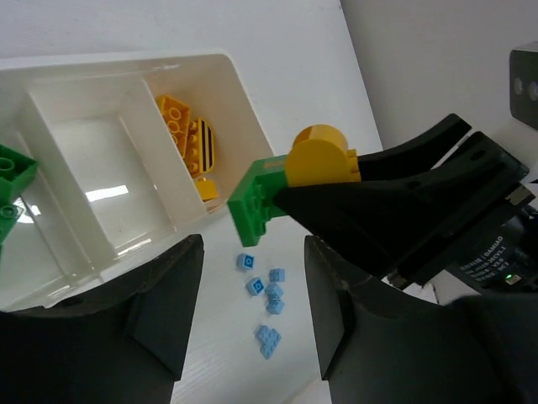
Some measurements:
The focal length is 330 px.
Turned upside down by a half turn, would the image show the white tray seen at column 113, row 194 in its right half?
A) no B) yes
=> B) yes
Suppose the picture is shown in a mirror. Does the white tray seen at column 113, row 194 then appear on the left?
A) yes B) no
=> B) no
